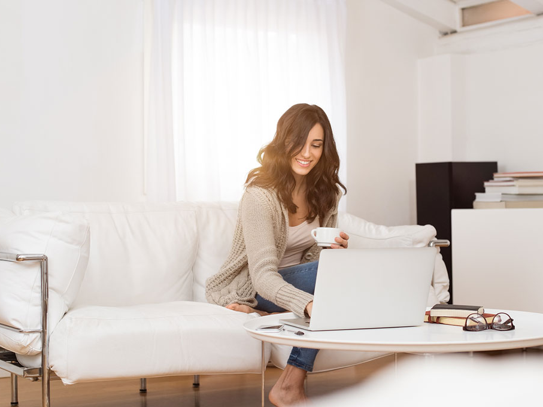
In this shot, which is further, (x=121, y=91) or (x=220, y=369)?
(x=121, y=91)

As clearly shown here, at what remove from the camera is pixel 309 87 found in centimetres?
434

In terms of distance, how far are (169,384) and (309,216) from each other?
119 cm

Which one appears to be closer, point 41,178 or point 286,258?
point 286,258

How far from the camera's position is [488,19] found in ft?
16.0

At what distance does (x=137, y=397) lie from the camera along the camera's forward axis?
3.05 m

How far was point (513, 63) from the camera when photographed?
4660mm

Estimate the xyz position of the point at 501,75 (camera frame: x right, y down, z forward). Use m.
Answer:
(1.57, -0.87, 4.72)

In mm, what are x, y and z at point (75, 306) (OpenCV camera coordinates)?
(-742, 389, 2594)

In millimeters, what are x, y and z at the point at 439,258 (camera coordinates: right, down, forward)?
(801, 264, 3293)

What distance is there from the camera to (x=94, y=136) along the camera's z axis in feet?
12.1

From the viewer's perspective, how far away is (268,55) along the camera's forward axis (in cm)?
420

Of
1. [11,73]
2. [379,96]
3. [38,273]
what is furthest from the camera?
[379,96]

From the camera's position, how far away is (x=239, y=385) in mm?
3359

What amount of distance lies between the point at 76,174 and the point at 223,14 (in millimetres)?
1268

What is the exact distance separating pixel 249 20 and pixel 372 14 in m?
1.07

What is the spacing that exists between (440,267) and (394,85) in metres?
2.01

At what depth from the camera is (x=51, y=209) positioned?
2.83 metres

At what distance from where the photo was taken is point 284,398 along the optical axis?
2228 millimetres

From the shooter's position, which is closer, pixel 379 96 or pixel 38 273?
pixel 38 273

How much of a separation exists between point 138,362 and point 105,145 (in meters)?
1.75

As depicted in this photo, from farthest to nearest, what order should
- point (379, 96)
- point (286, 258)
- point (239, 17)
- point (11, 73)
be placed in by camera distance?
point (379, 96)
point (239, 17)
point (11, 73)
point (286, 258)

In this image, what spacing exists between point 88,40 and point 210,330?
2.01m
